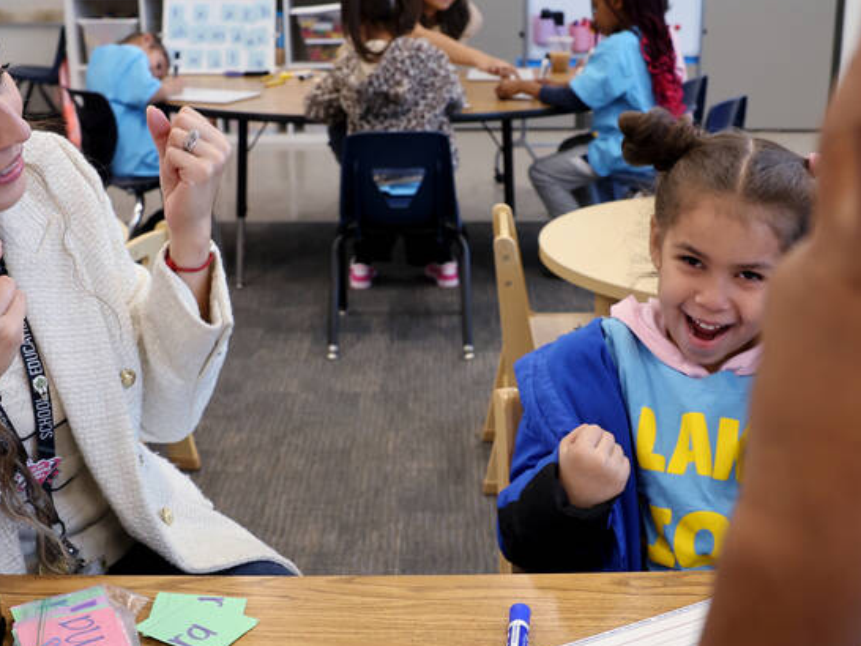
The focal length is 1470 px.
### Please tell me the depth of the black lanyard located at [44, 418] as seen from the camera.
Looks like 131.4 centimetres.

### From the green flashcard located at [197, 623], how far is the black lanyard located at [44, 418]?
approx 36.2 centimetres

### Compute the depth of the green flashcard located at [197, 623] in camera coordinates.
About 103.3 centimetres from the camera.

